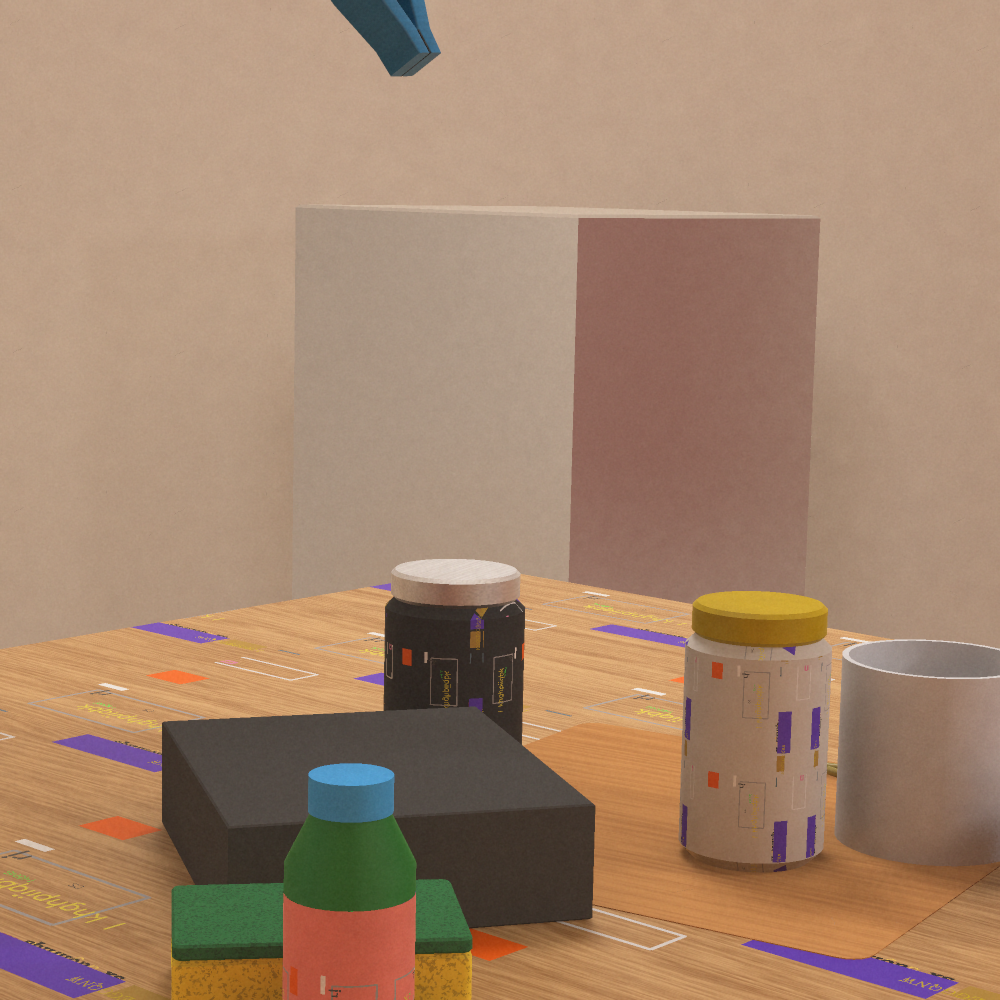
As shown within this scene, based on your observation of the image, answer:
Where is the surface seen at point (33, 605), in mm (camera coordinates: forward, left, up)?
(3540, 731, -165)

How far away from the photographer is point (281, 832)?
2.995ft

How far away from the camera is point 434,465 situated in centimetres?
276.0

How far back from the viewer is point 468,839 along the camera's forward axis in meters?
0.937

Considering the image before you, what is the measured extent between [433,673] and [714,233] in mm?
1695

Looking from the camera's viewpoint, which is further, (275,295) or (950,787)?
(275,295)

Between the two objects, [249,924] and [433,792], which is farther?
[433,792]

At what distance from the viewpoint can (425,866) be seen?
36.72 inches

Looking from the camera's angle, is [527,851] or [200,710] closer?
[527,851]

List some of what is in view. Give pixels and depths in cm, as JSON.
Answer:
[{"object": "box", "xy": [443, 804], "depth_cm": 94.5}, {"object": "bottle", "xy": [349, 892], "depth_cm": 77.1}]

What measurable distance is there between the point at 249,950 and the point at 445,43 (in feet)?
9.102

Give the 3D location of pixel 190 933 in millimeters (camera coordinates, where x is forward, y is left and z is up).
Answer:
(833, 114, -160)

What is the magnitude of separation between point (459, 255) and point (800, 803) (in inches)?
68.55

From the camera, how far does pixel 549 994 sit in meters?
0.871

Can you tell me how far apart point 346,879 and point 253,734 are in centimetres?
29.1

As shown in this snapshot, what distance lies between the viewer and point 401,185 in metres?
3.486

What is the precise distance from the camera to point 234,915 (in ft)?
2.801

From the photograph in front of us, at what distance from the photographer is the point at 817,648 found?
1023 millimetres
